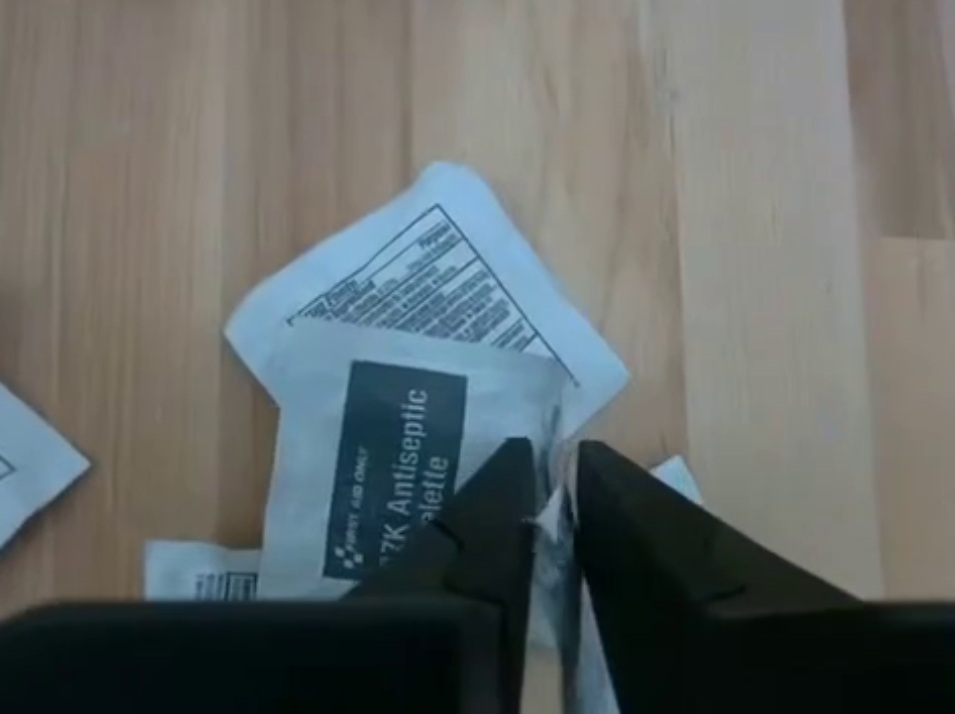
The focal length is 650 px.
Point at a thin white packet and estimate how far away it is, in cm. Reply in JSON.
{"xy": [194, 571], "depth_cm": 10.4}
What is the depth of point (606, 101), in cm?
13.2
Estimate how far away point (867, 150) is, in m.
0.14
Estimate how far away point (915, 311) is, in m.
0.14
